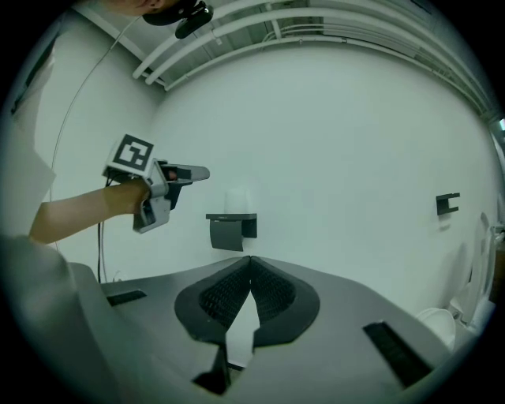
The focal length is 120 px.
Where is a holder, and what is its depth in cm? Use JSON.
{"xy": [230, 228], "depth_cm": 38.6}
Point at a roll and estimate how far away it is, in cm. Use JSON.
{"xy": [237, 200], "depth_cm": 45.0}
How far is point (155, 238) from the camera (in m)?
0.62
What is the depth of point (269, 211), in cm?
45.3
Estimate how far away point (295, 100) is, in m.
0.48
